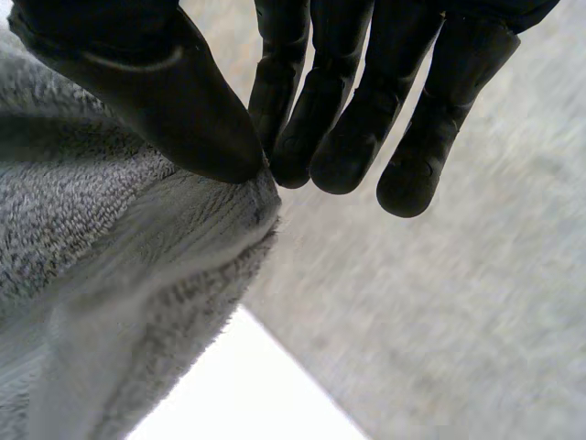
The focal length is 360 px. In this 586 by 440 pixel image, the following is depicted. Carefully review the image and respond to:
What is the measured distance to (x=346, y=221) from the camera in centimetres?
69.6

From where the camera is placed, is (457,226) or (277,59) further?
(457,226)

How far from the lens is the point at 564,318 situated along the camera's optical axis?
548 mm

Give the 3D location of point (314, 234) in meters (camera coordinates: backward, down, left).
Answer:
(-0.725, 0.034, -0.050)

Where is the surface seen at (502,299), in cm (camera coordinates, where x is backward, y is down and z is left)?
(-58.5, 13.4, -34.7)

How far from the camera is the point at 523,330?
57.2 centimetres

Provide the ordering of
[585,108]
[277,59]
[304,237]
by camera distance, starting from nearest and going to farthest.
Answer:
1. [277,59]
2. [585,108]
3. [304,237]

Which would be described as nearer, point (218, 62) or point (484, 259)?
point (484, 259)

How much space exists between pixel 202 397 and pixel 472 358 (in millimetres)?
444

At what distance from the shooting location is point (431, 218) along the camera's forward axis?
63.1cm

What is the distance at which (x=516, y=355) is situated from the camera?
575mm

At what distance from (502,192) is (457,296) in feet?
0.615

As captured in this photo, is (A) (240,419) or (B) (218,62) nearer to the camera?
(A) (240,419)

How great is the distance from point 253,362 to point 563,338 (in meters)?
0.508

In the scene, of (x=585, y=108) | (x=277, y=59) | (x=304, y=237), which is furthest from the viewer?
(x=304, y=237)

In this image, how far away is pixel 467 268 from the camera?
60.7 centimetres

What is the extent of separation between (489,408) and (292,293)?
39.3 cm

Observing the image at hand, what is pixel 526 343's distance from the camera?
22.41 inches

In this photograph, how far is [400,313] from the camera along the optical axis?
0.653 meters

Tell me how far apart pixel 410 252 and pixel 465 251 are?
9.0cm

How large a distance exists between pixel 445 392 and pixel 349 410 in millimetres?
184

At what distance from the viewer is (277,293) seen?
76.1 cm

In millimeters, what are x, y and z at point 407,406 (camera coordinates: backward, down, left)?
(-648, 343, -214)
